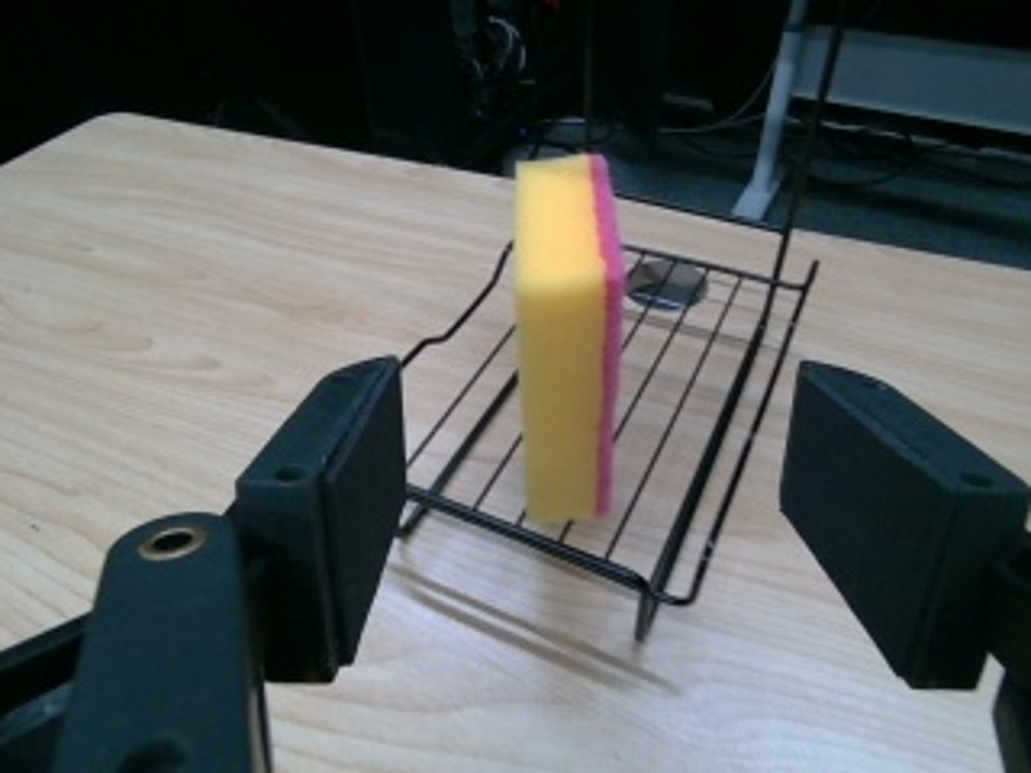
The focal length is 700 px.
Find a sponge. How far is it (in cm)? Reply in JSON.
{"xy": [568, 252], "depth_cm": 19.2}
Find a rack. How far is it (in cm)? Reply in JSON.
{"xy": [710, 317], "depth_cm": 39.2}
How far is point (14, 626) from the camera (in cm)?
27.7
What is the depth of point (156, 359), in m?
0.390
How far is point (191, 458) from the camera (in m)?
0.336
